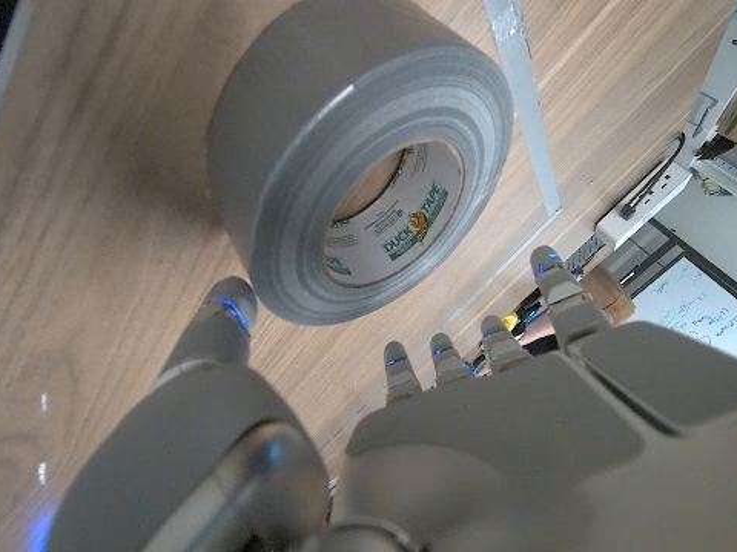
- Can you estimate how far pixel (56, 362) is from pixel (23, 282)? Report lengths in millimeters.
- 51 mm
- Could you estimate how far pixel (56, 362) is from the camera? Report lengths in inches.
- 6.6 in
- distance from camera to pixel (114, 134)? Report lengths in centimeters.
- 12.0 cm
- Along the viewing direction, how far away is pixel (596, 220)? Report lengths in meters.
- 0.511 m
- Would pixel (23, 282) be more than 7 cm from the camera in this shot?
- yes
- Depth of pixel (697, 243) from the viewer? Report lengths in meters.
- 1.720 m
